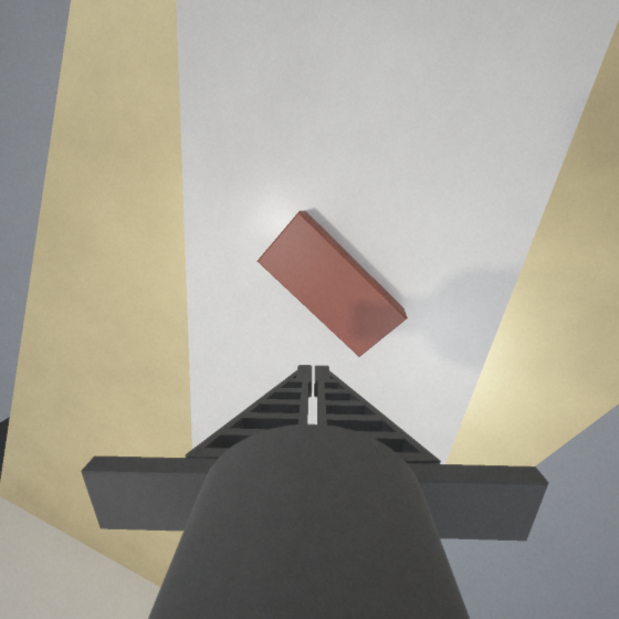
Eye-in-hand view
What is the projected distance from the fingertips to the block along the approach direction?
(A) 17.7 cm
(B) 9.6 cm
(B) 9.6 cm
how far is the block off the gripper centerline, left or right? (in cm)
Right: 1.4 cm.
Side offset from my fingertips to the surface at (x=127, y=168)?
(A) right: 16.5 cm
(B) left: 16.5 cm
(B) left: 16.5 cm
